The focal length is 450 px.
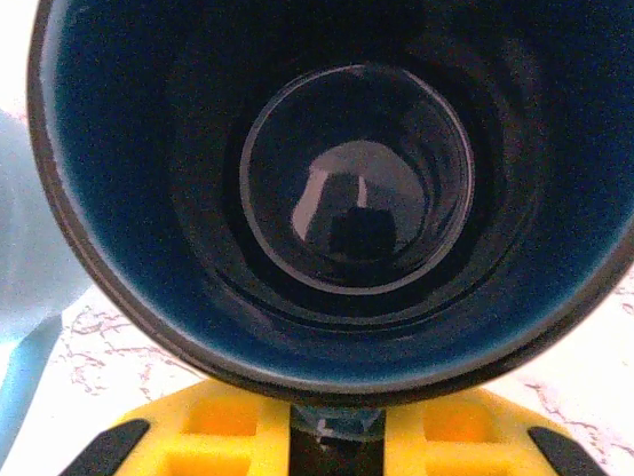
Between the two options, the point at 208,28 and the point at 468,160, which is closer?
the point at 208,28

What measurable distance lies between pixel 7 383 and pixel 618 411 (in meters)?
0.19

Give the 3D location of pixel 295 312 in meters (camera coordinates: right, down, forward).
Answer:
(-0.005, 0.018, 0.111)

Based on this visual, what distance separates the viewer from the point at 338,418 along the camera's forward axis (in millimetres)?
66

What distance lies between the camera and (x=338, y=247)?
0.14 metres

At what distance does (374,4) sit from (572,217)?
0.216 feet

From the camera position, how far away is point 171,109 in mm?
94

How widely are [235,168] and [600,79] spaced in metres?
0.09

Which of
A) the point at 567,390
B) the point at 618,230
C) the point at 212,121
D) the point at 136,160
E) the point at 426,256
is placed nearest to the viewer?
the point at 618,230

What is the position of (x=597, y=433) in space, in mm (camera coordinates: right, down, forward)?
(97, 67, 149)

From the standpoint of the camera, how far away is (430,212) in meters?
0.13

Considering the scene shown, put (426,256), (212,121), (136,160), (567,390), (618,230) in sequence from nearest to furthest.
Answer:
(618,230) < (136,160) < (212,121) < (426,256) < (567,390)

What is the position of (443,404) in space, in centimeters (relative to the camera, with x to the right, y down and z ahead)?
(2.0, 2.6, 6.8)

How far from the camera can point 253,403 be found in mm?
71

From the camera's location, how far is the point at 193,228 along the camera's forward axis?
9.9 cm

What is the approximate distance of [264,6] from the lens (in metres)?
0.10

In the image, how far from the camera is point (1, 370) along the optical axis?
0.17 m

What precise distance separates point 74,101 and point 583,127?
80 mm

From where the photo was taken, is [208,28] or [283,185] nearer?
[208,28]

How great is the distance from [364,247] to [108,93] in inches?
3.24

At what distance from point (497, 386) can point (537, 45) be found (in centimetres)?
11.6

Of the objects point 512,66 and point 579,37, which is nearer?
point 579,37

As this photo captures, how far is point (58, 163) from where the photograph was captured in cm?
6.2
